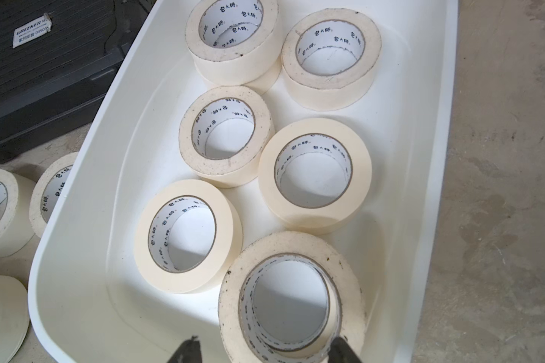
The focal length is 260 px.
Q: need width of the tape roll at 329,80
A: 11.0 cm
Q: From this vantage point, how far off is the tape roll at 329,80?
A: 29.1 cm
